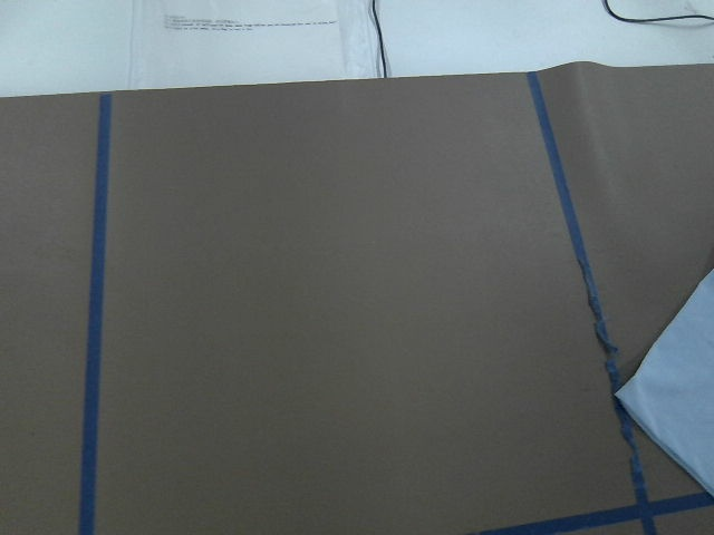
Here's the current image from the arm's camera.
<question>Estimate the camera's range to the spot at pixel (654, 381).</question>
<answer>422 mm</answer>
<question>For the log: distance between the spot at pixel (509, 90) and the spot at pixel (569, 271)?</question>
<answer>186 mm</answer>
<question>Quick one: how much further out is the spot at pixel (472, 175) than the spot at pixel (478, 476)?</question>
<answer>83 mm</answer>
